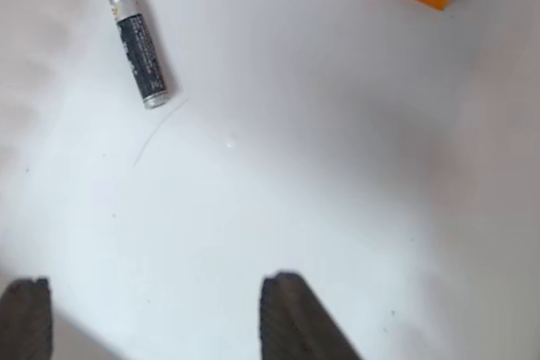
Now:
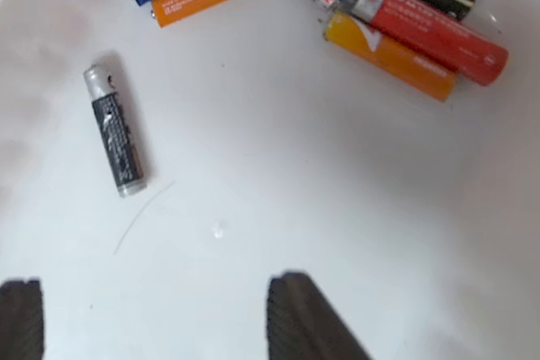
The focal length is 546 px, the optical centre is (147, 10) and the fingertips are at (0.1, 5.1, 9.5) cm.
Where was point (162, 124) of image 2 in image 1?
[180, 44]
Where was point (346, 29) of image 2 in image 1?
out of view
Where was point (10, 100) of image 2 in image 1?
[31, 25]
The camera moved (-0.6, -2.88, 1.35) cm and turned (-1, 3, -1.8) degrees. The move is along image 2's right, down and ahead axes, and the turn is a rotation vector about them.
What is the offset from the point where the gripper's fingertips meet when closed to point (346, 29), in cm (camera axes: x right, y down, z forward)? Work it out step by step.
Same point in image 1: out of view, so can't triangulate
Depth by eye ≈ 18.6 cm
Right of the camera = (x - centre x) * depth / focal length = (346 - 147) * 18.6 / 546 = 6.8 cm
Down from the camera = (y - centre y) * depth / focal length = (29 - 10) * 18.6 / 546 = 0.6 cm
Offset = (right, down, depth) - fingertips = (6.8, 0.6, 18.6) - (0.1, 5.1, 9.5) = (6.7, -4.5, 9.1) cm
Is that point where the fingertips would close? no
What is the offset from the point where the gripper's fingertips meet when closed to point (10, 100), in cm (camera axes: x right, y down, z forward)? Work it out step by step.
Same point in image 1: (31, 25)
Lens distortion: small
Without the rotation = (31, 25) rotated by (1, -3, 1.8) degrees = (1, 11)
Parallax in y = 11 - 100 = -89 px
Pixels from centre = 11 - 10 = 1 px
Depth = (focal length * move down - pixels from centre * move ahead) / parallax = (546 * (-2.88) - 1 * 1.35) / (-89) = (-1572.48 - 1.35) / (-89) = -1573.83 / (-89) = 17.7 cm
Right of the camera ≈ -4.4 cm
Down from the camera ≈ 2.7 cm
Offset = (right, down, depth) - fingertips = (-4.4, 2.7, 17.7) - (0.1, 5.1, 9.5) = (-4.5, -2.4, 8.2) cm
Is that point where the fingertips would close? no
